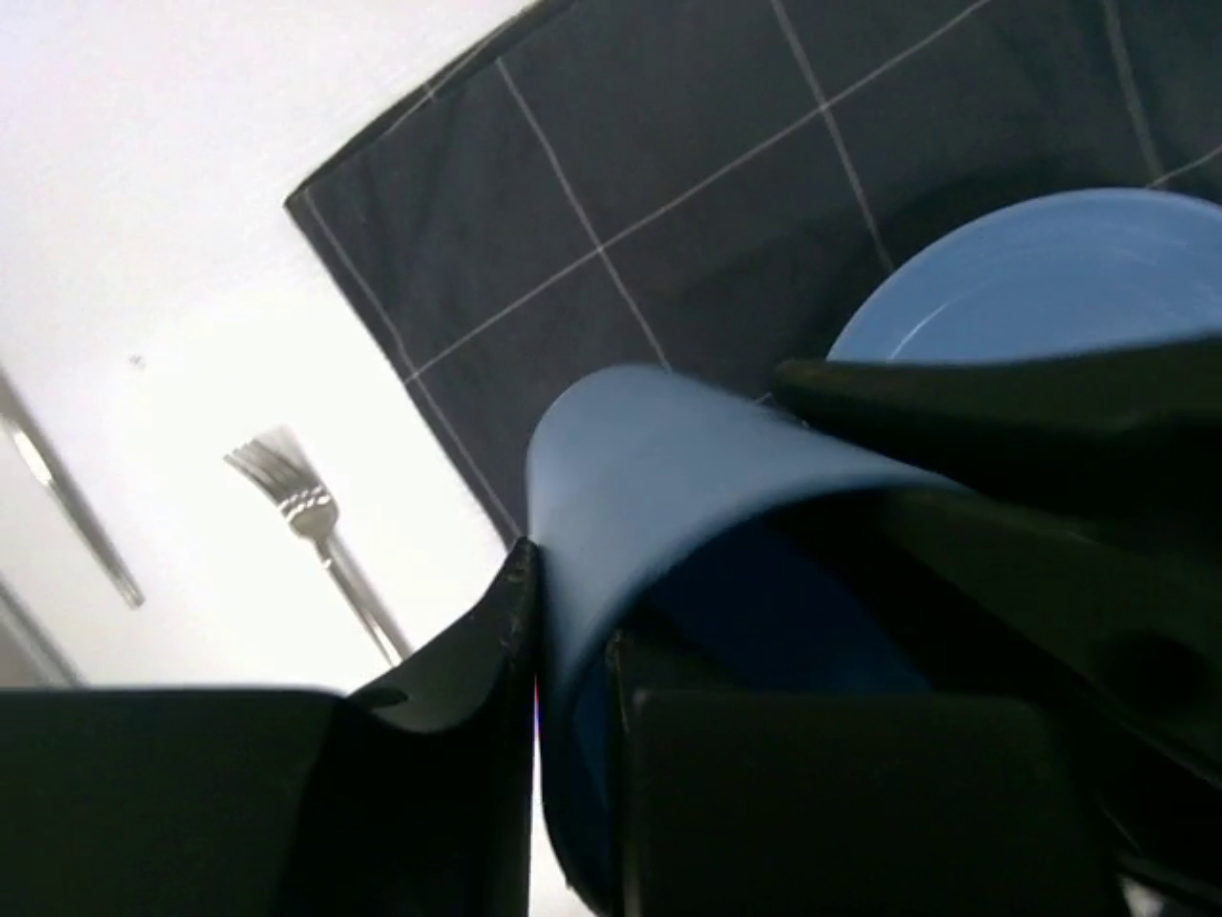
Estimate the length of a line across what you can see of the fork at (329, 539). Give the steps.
Real span ≈ 11.4 cm
Endpoints: (250, 440), (394, 621)
Apparent span = √((394 - 250)² + (621 - 440)²) = 231 px
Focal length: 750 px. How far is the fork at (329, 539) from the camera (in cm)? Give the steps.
Distance from the camera = focal length × real span / apparent span = 750 × 11.4 / 231 = 37.0 cm
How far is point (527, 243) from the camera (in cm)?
30.4
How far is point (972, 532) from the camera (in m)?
0.087
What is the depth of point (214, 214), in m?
0.324
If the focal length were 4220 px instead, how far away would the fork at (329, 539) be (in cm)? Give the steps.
Distance from the camera = focal length × real span / apparent span = 4220 × 11.4 / 231 = 208.3 cm
